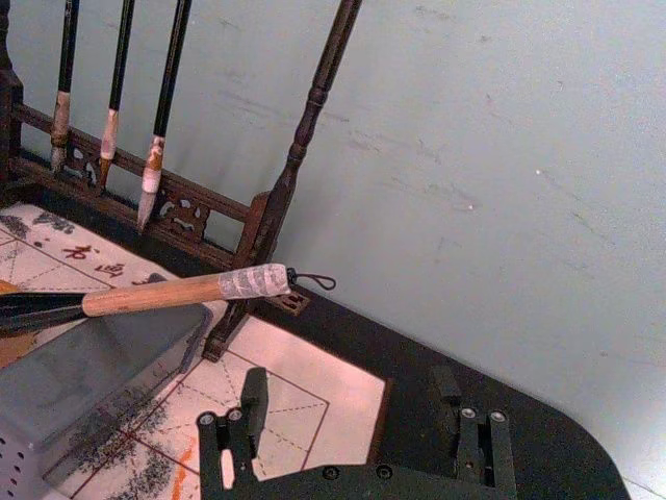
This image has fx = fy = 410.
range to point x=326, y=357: 36 cm
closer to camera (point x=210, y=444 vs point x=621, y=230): point x=210, y=444
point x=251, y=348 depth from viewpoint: 34 cm
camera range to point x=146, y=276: 37 cm
